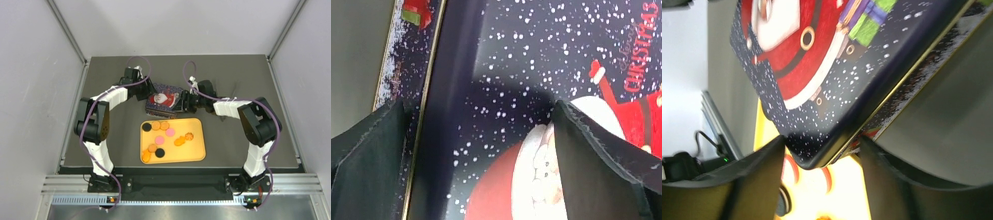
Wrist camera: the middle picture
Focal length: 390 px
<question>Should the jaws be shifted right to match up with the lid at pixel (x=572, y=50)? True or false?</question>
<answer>true</answer>
